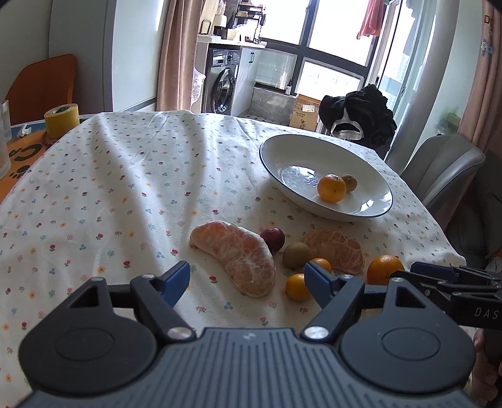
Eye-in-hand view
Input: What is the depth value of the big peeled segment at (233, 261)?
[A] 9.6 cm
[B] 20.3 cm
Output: [B]
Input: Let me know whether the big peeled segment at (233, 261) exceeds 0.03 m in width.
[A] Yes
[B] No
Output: [A]
